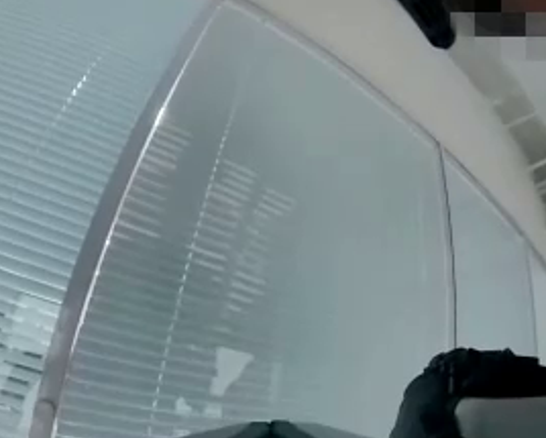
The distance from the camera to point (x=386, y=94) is 129.5 cm.
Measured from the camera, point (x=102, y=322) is 44.8 cm away.
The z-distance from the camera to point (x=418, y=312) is 87.7 cm.
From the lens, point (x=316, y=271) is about 72.4 cm away.
